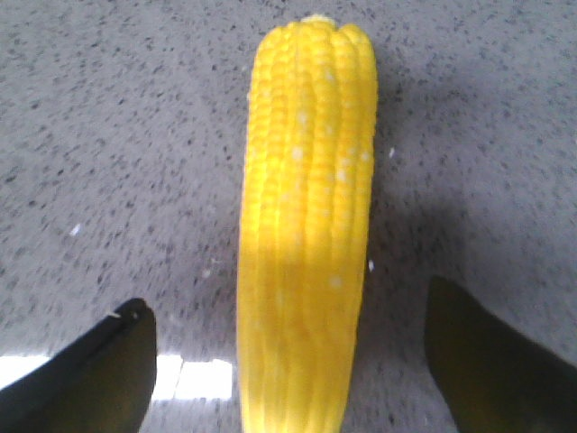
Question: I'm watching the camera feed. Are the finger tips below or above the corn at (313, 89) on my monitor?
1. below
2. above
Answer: 1

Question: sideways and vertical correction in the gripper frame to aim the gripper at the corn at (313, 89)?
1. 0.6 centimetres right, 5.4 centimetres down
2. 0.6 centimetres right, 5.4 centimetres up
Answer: 2

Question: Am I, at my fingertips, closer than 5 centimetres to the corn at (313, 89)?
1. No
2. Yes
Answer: 1

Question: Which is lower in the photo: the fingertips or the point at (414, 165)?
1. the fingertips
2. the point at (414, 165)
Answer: 1

